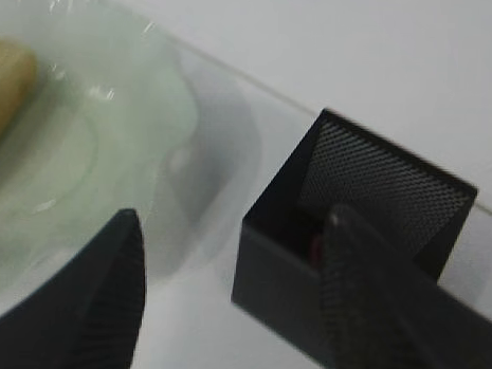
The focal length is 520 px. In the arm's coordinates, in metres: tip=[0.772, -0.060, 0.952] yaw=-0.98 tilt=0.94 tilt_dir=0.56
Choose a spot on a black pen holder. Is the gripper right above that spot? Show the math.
Black pen holder: pixel (356, 196)
Where the gripper would land: (210, 326)
Gap right in the image ≈ 0.073 m
Gap up in the image ≈ 0.056 m
Image right, in the arm's axes = (cos(yaw), sin(yaw)) = (cos(-0.98), sin(-0.98)) = (0.557, -0.830)
Image up, in the arm's axes = (-sin(yaw), cos(yaw)) = (0.830, 0.557)
Move = gap right × image right + gap up × image up = 0.073 × (0.557, -0.830) + 0.056 × (0.830, 0.557) = (0.087, -0.029) m
Target = tip + move = (0.772, -0.060) + (0.087, -0.029) = (0.859, -0.089) m
Length of the move = √(0.087² + (-0.029)²) = 0.092 m
Lined up (within 0.02 m)? 0.092 ≥ 0.02, so no
